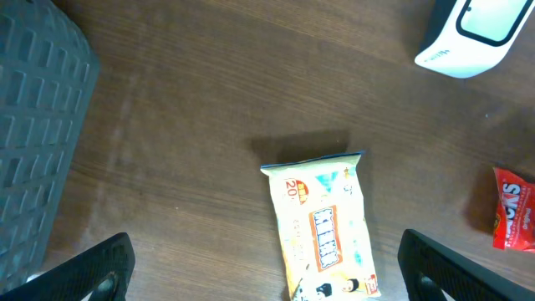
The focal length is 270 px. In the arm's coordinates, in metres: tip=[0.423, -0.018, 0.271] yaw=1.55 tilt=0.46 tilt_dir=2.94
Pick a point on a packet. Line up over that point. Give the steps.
Packet: at (314, 187)
Spot straight below the gripper: (249, 173)
Offset right in the image ≈ 0.083 m
Offset up in the image ≈ -0.014 m
Image right, in the arm's axes = (cos(yaw), sin(yaw)) = (cos(1.55), sin(1.55)) = (0.021, 1.000)
Image up, in the arm's axes = (-sin(yaw), cos(yaw)) = (-1.000, 0.021)
Move = offset right × image right + offset up × image up = 0.083 × (0.021, 1.000) + (-0.014) × (-1.000, 0.021) = (0.016, 0.083) m
Target = tip + move = (0.423, -0.018) + (0.016, 0.083) = (0.439, 0.065) m
Distance to move = √(0.016² + 0.083²) = 0.085 m
Lined up to begin with (within 0.02 m)? 0.085 ≥ 0.02, so no
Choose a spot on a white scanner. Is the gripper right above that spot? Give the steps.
White scanner: at (474, 28)
Spot straight below the gripper: (249, 173)
Offset right in the image ≈ 0.273 m
Offset up in the image ≈ 0.187 m
Image right, in the arm's axes = (cos(yaw), sin(yaw)) = (cos(1.55), sin(1.55)) = (0.021, 1.000)
Image up, in the arm's axes = (-sin(yaw), cos(yaw)) = (-1.000, 0.021)
Move = offset right × image right + offset up × image up = 0.273 × (0.021, 1.000) + 0.187 × (-1.000, 0.021) = (-0.181, 0.277) m
Target = tip + move = (0.423, -0.018) + (-0.181, 0.277) = (0.242, 0.259) m
Distance to move = √((-0.181)² + 0.277²) = 0.331 m
Lined up (within 0.02 m)? 0.331 ≥ 0.02, so no
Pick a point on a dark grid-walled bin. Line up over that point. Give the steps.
Dark grid-walled bin: at (48, 61)
Spot straight below the gripper: (249, 173)
Offset right in the image ≈ -0.182 m
Offset up in the image ≈ 0.110 m
Image right, in the arm's axes = (cos(yaw), sin(yaw)) = (cos(1.55), sin(1.55)) = (0.021, 1.000)
Image up, in the arm's axes = (-sin(yaw), cos(yaw)) = (-1.000, 0.021)
Move = offset right × image right + offset up × image up = -0.182 × (0.021, 1.000) + 0.110 × (-1.000, 0.021) = (-0.114, -0.180) m
Target = tip + move = (0.423, -0.018) + (-0.114, -0.180) = (0.309, -0.198) m
Distance to move = √((-0.114)² + (-0.180)²) = 0.213 m
Lined up to begin with (within 0.02 m)? 0.213 ≥ 0.02, so no
